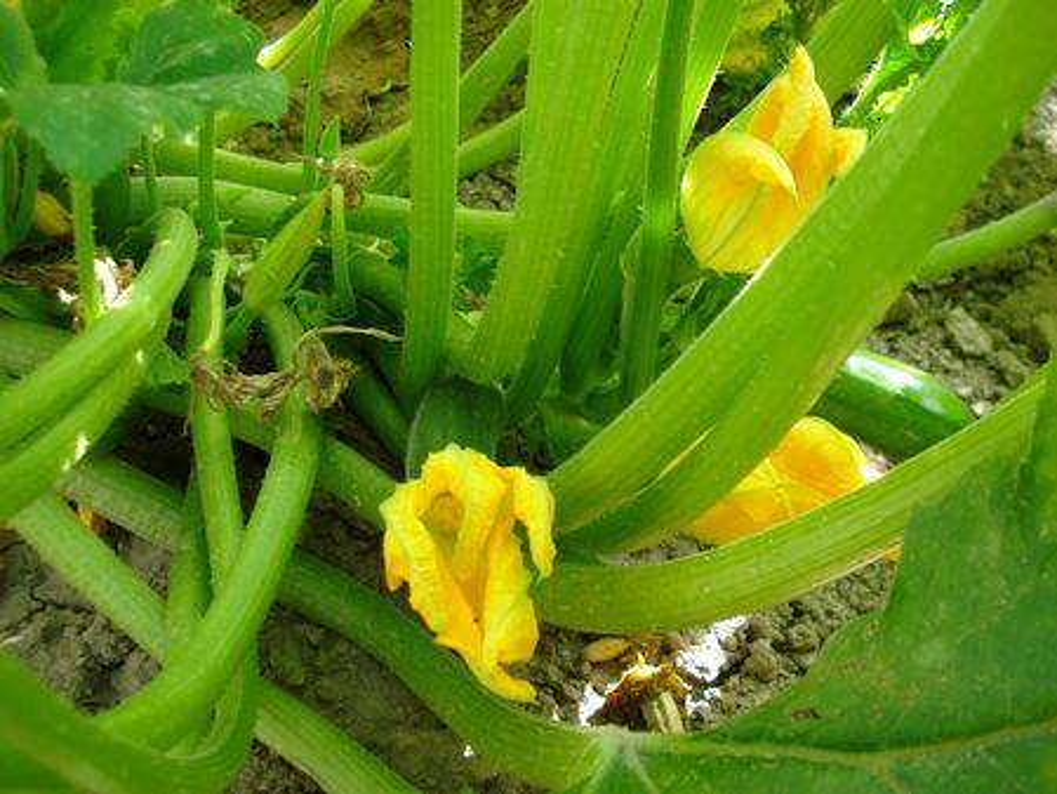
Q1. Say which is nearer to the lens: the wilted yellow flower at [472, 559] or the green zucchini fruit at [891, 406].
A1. The wilted yellow flower.

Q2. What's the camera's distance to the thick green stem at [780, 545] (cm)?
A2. 85.9 cm.

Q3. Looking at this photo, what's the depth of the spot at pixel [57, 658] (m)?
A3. 0.982 m.

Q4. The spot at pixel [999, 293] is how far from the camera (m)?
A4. 1.339 m.

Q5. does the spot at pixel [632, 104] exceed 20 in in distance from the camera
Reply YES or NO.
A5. YES.

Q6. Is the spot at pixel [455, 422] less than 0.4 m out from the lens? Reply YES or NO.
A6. NO.

